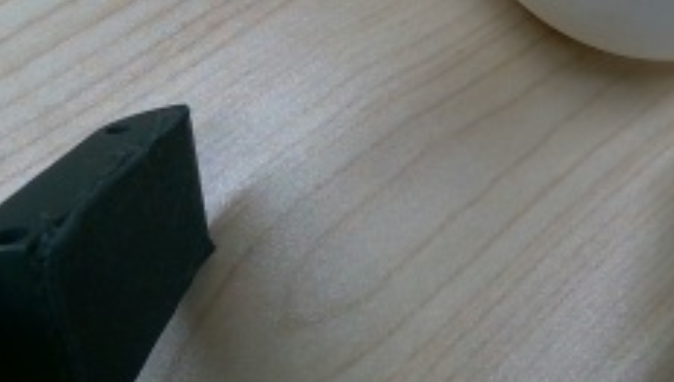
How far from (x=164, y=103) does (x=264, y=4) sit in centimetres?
3.1

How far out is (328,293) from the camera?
0.418ft

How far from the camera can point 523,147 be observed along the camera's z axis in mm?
132

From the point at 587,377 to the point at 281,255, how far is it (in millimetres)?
65

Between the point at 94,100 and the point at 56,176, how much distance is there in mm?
64

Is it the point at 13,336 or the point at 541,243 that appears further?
the point at 541,243

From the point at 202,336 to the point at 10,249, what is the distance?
0.216ft

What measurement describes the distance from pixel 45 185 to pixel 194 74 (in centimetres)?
6.7

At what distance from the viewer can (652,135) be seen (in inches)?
5.16

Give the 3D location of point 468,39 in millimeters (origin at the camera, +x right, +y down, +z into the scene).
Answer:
(30, -34, 139)

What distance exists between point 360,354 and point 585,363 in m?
0.044

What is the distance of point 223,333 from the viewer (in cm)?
12.7

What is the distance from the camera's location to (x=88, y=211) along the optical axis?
0.073m

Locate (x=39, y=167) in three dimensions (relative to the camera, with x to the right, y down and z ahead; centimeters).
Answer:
(-5.9, -0.5, 13.6)

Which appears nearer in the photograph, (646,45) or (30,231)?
(30,231)

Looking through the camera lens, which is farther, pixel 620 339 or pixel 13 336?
pixel 620 339

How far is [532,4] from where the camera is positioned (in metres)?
0.133

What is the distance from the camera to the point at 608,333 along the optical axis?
12.1cm

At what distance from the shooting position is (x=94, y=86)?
0.140 meters

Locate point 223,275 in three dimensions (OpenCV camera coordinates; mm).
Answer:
(-22, 17, 130)

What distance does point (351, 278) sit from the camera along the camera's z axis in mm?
128
